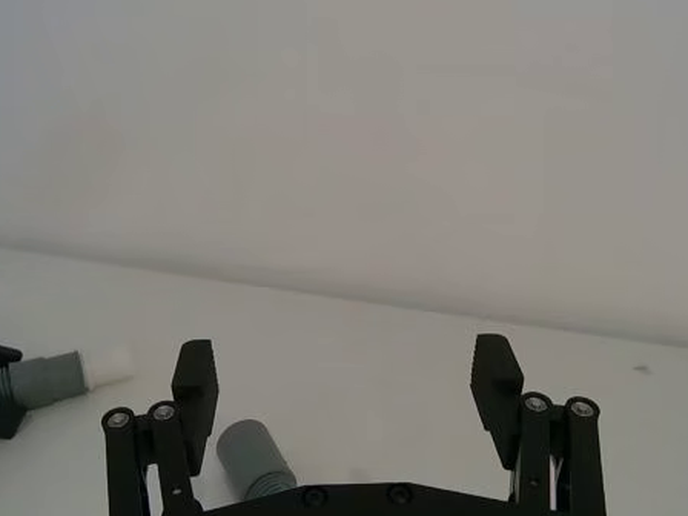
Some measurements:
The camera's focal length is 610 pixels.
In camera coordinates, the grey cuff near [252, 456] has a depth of 26.6 centimetres.
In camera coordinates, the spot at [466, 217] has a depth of 42.1 centimetres.
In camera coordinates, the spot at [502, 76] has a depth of 37.2 centimetres.
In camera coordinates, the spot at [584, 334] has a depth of 43.4 centimetres.
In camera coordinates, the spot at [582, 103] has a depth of 36.9 centimetres.
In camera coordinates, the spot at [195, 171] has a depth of 46.3 centimetres.
